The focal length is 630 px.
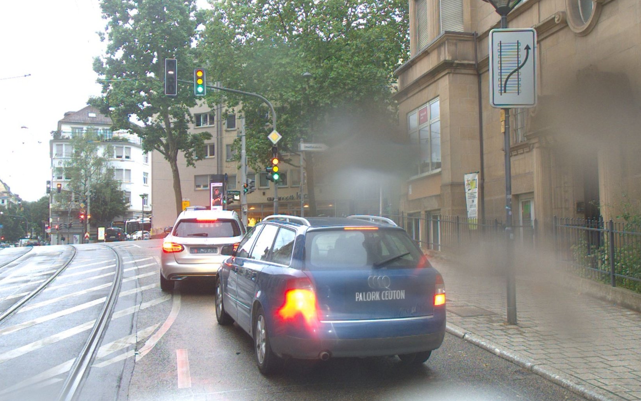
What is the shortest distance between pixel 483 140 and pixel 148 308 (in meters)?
11.6

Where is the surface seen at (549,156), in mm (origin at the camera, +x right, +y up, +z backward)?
(5209, 948, -14439)

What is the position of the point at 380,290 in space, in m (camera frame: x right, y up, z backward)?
(0.50, -0.72, -5.29)

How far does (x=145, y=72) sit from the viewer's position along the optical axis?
5304cm

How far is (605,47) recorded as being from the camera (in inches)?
524

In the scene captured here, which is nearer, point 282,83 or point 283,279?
point 283,279

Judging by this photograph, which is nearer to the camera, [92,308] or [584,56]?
[92,308]

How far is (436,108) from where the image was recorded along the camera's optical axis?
72.3ft

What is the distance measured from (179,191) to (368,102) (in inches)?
737

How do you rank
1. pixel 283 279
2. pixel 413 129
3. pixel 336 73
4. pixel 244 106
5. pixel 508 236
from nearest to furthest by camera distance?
pixel 283 279 → pixel 508 236 → pixel 413 129 → pixel 336 73 → pixel 244 106

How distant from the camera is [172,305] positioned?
10.1 m

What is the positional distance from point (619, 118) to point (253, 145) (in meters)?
32.7

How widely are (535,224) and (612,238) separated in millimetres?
4494

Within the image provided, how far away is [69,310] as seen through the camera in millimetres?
9768

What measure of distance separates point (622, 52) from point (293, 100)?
102 feet

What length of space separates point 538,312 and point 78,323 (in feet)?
20.9

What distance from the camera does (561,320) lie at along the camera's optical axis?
835 cm

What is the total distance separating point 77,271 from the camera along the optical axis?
15.8 m

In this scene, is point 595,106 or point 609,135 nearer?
point 609,135

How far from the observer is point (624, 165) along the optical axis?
12359mm

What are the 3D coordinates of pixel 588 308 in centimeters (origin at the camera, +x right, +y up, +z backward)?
(387, -149, -921)

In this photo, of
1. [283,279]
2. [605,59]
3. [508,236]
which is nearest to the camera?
[283,279]

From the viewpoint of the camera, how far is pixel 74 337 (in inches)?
296
